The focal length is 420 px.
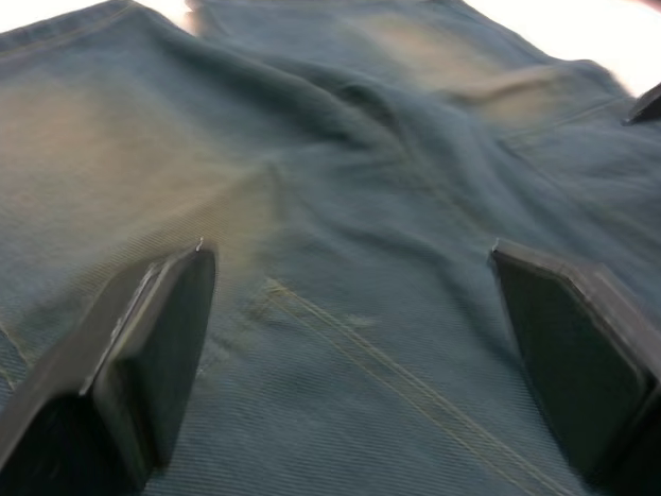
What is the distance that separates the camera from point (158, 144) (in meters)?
0.204

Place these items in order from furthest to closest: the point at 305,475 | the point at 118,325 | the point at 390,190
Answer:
the point at 390,190 > the point at 305,475 > the point at 118,325

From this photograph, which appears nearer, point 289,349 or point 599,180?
point 289,349

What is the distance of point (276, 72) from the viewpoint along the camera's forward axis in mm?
239

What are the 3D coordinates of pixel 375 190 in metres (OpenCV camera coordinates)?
(0.021, -0.028, 0.201)

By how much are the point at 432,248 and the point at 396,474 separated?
9.2 cm

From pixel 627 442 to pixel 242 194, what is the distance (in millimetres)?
163

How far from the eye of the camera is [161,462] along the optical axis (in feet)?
0.222

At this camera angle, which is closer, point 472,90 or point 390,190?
point 390,190

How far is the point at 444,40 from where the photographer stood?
34.4 cm

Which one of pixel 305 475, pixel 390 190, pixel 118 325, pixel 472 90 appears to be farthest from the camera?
pixel 472 90

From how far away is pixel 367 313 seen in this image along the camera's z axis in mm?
158

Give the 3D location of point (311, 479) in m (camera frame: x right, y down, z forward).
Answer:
(-0.006, 0.068, 0.122)

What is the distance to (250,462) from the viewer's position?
123 mm

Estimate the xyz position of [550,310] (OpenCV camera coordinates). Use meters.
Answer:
(0.040, 0.011, 0.075)

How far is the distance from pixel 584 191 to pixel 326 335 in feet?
0.546

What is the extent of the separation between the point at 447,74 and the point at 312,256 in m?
0.203

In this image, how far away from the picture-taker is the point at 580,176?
0.229 metres

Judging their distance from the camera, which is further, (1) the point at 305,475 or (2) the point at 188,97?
(2) the point at 188,97

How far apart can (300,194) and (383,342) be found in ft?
0.262

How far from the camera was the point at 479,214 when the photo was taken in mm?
199

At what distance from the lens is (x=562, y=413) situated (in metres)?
0.073

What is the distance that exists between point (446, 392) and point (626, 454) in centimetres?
8.3
